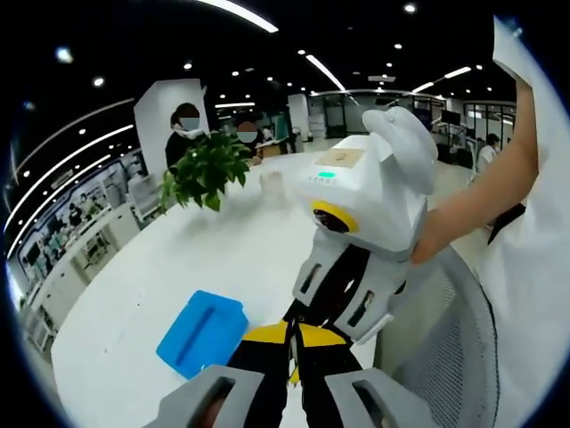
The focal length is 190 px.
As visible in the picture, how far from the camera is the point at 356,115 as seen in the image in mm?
4358

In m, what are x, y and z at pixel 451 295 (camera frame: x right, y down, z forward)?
(0.208, 0.086, 0.176)

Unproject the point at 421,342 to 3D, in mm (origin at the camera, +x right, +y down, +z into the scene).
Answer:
(177, 156, 185)

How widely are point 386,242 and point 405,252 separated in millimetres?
17

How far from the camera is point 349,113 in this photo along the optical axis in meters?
4.369

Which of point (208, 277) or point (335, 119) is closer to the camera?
point (208, 277)

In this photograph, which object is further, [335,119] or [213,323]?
[335,119]

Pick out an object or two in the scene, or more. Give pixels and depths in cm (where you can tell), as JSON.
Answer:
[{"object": "green light", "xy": [327, 175], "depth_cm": 8.7}, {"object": "white short sleeve", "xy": [534, 205]}]

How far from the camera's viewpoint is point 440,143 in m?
2.995

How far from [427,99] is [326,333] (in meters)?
6.141

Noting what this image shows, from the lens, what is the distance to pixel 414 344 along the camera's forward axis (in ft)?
0.640

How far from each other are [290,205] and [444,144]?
4.456 metres

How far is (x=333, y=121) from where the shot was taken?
4596 millimetres

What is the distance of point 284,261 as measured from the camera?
1.488 feet

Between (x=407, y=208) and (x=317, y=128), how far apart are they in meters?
5.598

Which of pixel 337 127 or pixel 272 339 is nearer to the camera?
pixel 272 339

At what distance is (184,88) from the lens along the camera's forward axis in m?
2.148

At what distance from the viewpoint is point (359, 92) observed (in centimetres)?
395.9
